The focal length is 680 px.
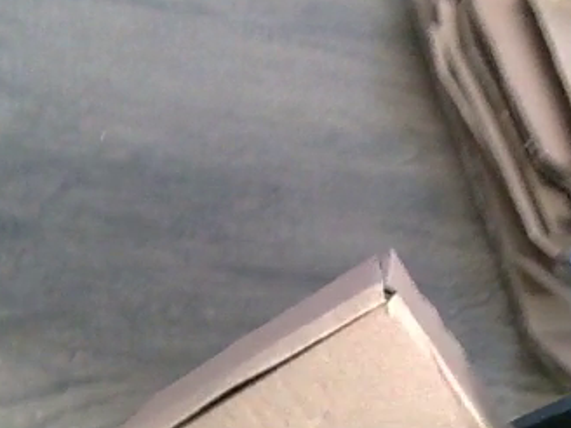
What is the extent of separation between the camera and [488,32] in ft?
1.771

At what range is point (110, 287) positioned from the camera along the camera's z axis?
14.28 inches

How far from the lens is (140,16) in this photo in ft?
1.554

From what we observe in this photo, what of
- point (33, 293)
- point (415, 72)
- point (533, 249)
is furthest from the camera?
point (415, 72)

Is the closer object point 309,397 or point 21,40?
point 309,397

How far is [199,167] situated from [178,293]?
8.9cm

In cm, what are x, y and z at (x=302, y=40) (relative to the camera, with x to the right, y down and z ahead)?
(1.2, -13.3, 53.4)

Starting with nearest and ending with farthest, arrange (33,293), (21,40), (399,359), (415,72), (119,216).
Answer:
(399,359), (33,293), (119,216), (21,40), (415,72)

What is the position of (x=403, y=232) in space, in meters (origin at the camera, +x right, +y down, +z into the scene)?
(0.081, 0.013, 0.477)

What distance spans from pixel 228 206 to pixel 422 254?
0.467 feet

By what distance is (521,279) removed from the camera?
0.486 metres

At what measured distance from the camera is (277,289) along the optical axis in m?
0.408

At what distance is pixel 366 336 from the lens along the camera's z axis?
0.175 metres

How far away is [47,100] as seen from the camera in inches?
15.99

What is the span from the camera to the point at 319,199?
0.459 meters

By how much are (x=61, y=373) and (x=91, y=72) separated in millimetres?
197

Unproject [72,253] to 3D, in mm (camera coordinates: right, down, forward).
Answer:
(-115, 21, 363)

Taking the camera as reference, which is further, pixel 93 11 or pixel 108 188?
pixel 93 11

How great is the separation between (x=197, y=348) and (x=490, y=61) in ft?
1.087

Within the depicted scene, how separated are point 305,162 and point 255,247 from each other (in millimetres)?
84

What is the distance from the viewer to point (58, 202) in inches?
14.79

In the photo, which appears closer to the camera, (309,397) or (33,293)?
(309,397)

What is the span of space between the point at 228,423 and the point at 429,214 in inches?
13.32
